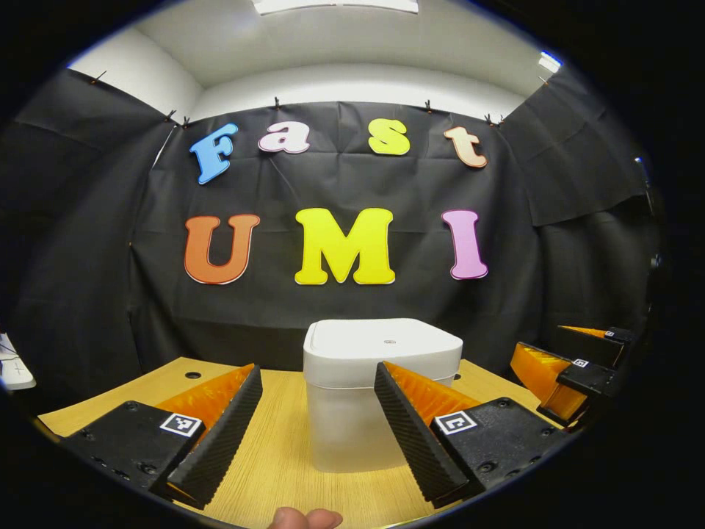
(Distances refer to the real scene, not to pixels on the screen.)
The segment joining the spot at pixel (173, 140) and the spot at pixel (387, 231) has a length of 109.4 centimetres.
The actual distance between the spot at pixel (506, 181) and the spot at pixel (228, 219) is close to 117.1 centimetres.
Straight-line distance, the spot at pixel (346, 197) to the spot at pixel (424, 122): 63.5 centimetres.
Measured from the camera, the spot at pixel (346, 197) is 81.5 centimetres away.
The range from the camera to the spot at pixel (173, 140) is 71.4 centimetres.
